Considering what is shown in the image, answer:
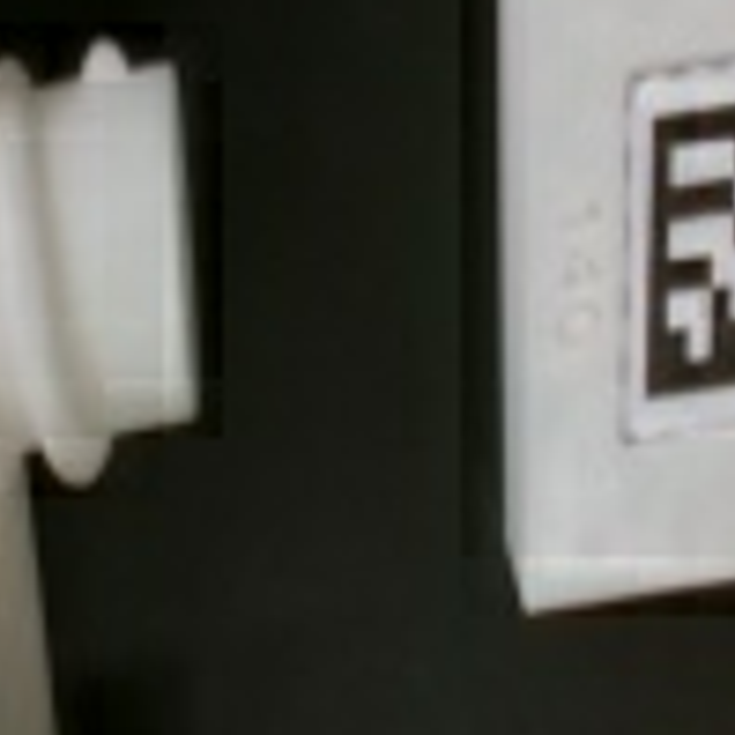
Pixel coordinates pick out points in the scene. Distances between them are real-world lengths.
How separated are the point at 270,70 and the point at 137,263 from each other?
40mm

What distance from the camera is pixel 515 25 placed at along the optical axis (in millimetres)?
136

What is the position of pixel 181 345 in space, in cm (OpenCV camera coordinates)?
(-1.8, -0.1, 11.1)

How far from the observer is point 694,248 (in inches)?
5.57

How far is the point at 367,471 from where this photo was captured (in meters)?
0.156

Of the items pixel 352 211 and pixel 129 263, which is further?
pixel 352 211

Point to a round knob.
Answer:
(92, 248)

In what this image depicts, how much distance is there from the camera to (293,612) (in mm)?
159

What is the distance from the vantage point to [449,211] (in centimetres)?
15.1

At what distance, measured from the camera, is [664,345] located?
0.144 meters

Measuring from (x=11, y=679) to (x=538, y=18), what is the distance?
0.075 m

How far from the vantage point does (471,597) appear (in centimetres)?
16.2

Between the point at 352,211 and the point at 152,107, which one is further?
the point at 352,211

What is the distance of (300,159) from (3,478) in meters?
0.043

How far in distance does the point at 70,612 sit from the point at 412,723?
0.158 ft

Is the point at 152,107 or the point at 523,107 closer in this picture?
the point at 152,107

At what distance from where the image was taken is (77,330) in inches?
4.28

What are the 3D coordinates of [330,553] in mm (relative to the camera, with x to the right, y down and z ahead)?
(-5, 14, 158)
